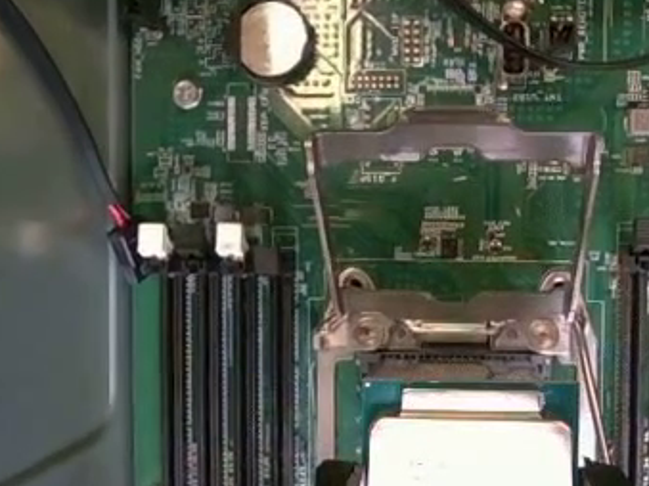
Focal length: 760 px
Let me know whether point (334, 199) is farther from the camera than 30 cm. No
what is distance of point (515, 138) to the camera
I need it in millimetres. 150 mm or so.
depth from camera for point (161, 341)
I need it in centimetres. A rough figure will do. 21 cm from the camera.
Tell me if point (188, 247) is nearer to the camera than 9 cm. No
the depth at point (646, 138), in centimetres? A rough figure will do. 19 cm or so.
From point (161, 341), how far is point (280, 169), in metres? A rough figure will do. 0.06 m or so.
